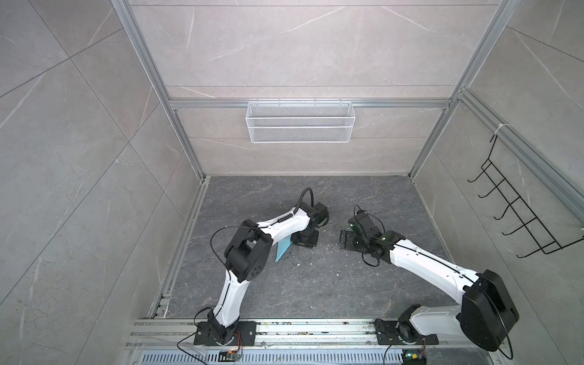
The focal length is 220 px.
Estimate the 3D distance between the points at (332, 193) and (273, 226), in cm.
63.1
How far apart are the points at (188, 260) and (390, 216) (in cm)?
92.8
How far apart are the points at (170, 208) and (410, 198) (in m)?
1.166
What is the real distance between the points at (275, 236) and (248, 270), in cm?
10.5
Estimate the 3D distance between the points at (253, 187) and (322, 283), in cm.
59.8
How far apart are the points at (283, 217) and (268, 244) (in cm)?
10.3
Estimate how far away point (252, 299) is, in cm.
82.3
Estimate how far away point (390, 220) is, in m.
1.052
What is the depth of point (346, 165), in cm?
122.8
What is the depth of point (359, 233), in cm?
67.6
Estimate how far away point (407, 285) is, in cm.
85.5
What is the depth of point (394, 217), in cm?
106.8
